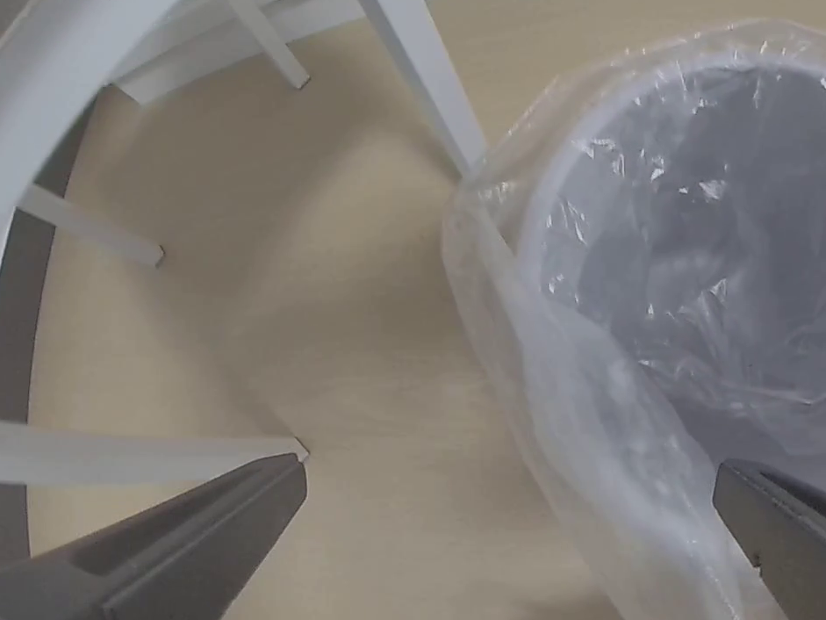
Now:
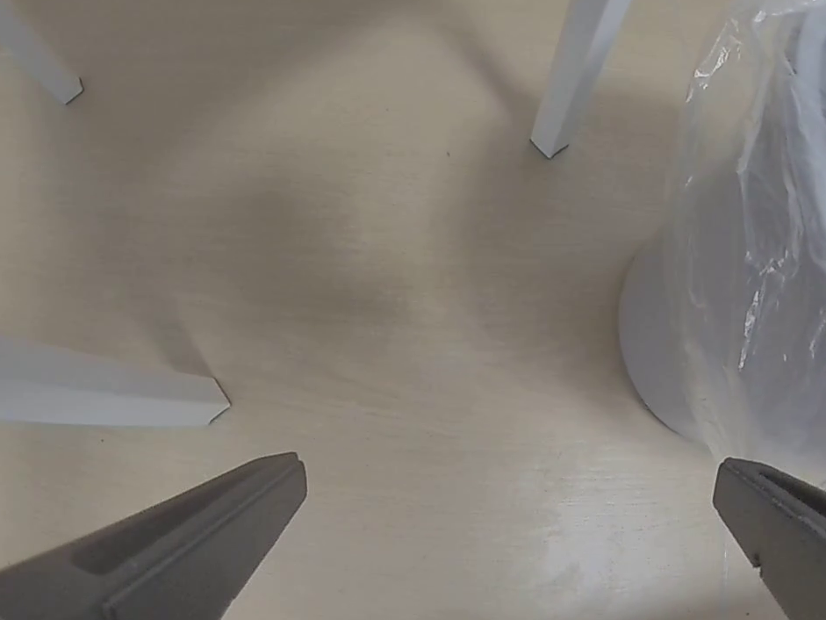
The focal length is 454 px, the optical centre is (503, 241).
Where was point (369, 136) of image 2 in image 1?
[364, 239]
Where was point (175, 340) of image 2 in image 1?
[268, 417]
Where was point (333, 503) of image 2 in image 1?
[388, 510]
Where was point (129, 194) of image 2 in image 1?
[216, 323]
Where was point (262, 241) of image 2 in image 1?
[310, 336]
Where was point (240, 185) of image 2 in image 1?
[287, 299]
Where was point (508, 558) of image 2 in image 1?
[517, 537]
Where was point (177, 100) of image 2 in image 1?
[231, 246]
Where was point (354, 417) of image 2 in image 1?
[391, 447]
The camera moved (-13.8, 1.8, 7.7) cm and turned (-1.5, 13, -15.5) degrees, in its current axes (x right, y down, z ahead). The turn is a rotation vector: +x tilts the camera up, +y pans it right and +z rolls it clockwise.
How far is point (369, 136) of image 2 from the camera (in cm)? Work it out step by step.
Match in image 1: (364, 239)
Lens distortion: small
Corrected for the turn = (364, 239) rotated by (1.5, -13, 15.5) degrees = (250, 171)
Parallax in x = 250 - 369 = -119 px
Pixels from centre = 250 - 503 = -253 px
Depth = (focal length * move right - pixels from centre * move ahead) / parallax = (454 * (-13.8) - (-253) * 7.7) / (-119) = (-6265.2 - (-1948.1)) / (-119) = -4317.1 / (-119) = 36.3 cm
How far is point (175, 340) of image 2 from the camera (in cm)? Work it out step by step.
Match in image 1: (268, 417)
Lens distortion: too large to triangulate
Depth: about 29.1 cm
